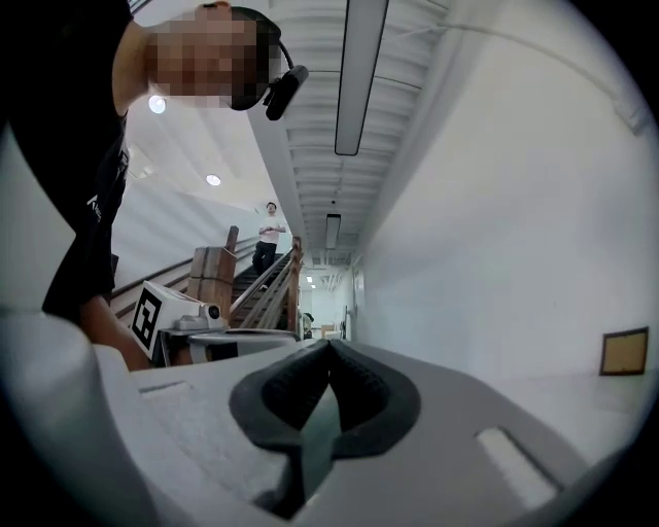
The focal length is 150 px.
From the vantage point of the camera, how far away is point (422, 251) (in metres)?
1.199

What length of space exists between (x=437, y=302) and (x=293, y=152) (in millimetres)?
2137

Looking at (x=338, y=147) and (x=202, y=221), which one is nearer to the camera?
(x=338, y=147)

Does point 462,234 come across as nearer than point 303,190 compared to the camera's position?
Yes

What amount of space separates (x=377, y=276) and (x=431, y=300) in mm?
1350

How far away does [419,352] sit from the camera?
3.612 feet

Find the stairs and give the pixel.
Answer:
(245, 280)

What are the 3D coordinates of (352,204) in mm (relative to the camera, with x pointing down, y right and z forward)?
(-1026, 390, 2659)

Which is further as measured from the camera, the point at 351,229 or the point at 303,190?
the point at 351,229

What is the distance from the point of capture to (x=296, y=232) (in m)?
3.225

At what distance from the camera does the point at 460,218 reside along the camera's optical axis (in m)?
0.765

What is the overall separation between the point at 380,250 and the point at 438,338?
1.534m

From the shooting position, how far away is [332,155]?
1.715 meters

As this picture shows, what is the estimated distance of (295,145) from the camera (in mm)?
1554

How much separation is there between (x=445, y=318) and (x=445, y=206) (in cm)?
76.5

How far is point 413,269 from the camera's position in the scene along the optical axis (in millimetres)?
1338

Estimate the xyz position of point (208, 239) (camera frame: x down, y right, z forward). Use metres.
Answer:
(-0.442, -2.394, 2.574)

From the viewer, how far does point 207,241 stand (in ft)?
8.359
